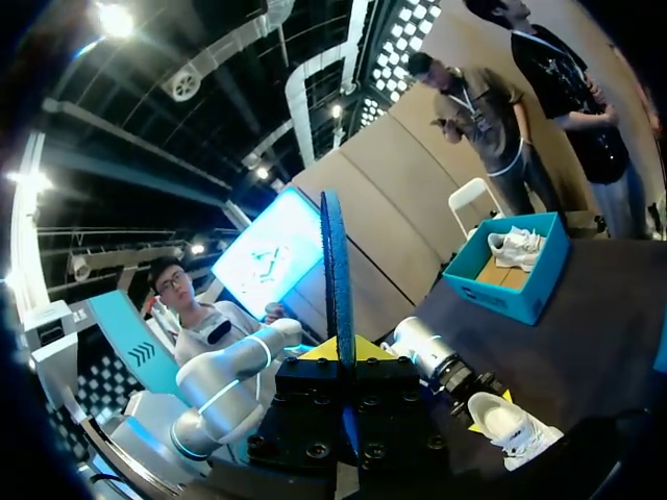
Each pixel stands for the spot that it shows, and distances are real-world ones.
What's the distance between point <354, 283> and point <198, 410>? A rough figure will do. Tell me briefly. Around 183 centimeters.
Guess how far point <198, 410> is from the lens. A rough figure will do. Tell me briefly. The depth is 27 centimeters.
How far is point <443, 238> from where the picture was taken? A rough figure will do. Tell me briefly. Looks like 234 centimeters.
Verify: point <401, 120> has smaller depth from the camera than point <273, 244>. no
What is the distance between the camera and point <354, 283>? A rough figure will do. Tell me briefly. 206 centimeters or so.
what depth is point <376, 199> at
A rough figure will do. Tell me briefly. Around 218 centimeters.
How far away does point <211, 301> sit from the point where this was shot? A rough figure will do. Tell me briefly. The camera is 210 centimeters from point <211, 301>.
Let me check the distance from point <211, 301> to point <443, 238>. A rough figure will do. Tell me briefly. 275 centimeters
